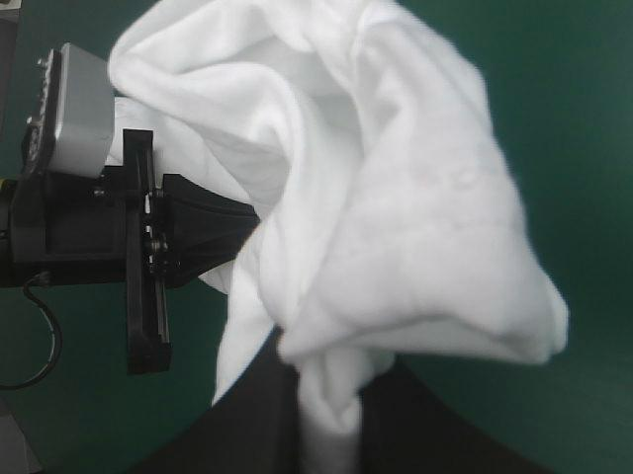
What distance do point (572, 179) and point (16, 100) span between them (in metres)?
0.69

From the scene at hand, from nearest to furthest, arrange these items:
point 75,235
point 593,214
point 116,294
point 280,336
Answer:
point 280,336, point 593,214, point 75,235, point 116,294

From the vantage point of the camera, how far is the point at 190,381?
1.231 ft

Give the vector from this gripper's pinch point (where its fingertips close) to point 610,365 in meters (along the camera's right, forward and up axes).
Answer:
(0.117, 0.075, -0.029)

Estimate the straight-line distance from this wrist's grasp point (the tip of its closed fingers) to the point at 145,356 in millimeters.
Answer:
129

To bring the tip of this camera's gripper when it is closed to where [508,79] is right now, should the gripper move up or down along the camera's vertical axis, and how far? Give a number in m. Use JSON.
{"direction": "up", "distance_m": 0.095}

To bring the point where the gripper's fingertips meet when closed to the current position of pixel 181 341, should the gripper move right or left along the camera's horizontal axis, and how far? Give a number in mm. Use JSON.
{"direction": "left", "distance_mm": 106}

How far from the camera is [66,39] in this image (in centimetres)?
55.6

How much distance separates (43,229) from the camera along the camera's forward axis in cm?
23.4

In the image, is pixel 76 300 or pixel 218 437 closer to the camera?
pixel 218 437

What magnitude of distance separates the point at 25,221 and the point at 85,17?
1.261 feet

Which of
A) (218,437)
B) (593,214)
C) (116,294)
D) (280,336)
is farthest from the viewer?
(116,294)

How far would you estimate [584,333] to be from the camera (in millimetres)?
204

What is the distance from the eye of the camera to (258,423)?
0.236 feet

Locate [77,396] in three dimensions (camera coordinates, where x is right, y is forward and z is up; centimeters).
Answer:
(-23.8, 49.4, -18.3)

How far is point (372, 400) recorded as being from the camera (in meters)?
0.08

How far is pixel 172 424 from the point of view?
38.8cm

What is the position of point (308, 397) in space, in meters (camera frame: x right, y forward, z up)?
(-0.001, 0.080, -0.030)

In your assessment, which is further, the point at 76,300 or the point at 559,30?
the point at 76,300

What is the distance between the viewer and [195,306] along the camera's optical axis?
376mm

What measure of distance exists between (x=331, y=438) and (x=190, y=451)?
25 mm

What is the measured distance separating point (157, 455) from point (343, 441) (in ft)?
0.10

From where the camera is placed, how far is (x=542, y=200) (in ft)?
0.71

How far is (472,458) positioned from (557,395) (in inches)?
6.94

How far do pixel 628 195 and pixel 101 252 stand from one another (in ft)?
0.77

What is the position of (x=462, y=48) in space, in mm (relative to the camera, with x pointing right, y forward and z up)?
(73, 245, 83)

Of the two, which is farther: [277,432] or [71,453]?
[71,453]
